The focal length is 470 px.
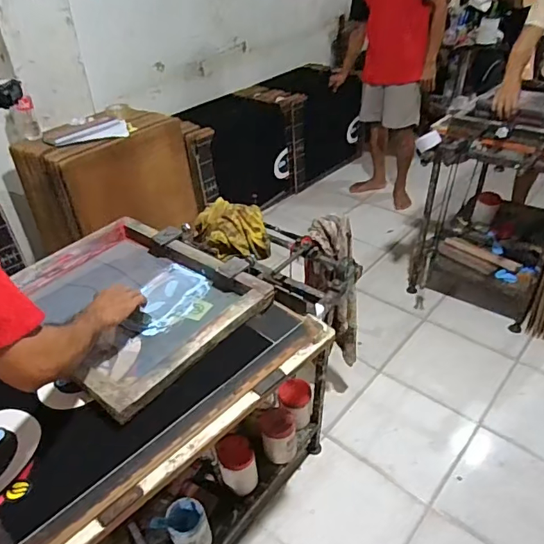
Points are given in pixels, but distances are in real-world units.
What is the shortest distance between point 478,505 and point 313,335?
0.983 metres

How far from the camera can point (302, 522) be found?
1458mm

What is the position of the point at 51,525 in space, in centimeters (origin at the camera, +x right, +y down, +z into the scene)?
(-36.2, 41.5, 72.2)

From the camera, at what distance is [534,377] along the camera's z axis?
76.68 inches

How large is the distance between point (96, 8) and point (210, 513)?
7.470ft

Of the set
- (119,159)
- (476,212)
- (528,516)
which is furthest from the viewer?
(476,212)

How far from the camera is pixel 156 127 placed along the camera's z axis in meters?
2.132

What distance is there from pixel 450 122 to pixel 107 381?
184.7 cm

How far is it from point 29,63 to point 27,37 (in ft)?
0.306

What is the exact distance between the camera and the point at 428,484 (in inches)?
62.80

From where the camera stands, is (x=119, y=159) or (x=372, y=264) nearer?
(x=119, y=159)

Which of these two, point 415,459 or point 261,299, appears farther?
point 415,459

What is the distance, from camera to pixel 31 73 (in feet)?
6.343

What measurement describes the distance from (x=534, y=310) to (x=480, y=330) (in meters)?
0.241

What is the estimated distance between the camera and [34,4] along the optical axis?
1860 millimetres

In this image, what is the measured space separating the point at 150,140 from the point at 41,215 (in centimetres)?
62.4

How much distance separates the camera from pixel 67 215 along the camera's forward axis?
6.341 ft

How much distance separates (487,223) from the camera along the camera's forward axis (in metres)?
2.526

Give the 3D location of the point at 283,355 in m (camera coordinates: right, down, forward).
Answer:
(0.024, 0.183, 1.023)

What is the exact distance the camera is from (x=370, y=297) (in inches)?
90.58

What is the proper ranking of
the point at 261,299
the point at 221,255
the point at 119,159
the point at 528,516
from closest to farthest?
the point at 261,299, the point at 221,255, the point at 528,516, the point at 119,159

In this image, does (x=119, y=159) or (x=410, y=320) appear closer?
(x=119, y=159)

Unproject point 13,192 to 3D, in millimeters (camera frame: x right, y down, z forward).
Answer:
(-1233, -378, 2166)
